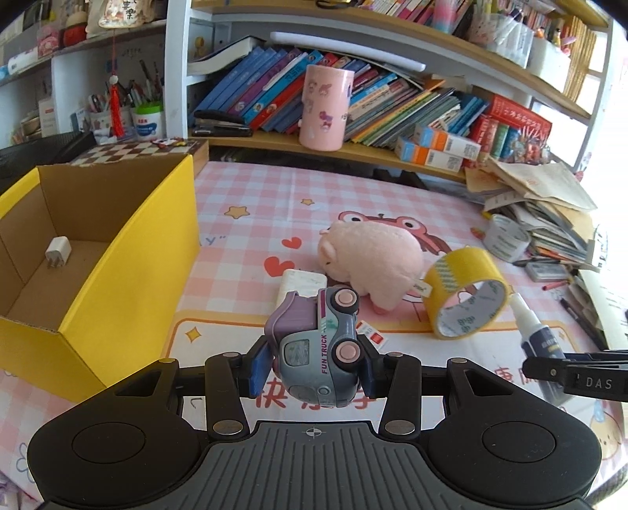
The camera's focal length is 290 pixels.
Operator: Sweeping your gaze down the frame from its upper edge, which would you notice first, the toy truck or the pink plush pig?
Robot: the pink plush pig
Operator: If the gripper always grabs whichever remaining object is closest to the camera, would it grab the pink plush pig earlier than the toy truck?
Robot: no
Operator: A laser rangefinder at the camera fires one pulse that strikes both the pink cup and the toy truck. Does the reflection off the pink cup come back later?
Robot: yes
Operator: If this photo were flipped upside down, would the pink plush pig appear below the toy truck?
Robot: yes
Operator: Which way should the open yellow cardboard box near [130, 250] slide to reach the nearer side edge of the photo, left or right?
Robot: left
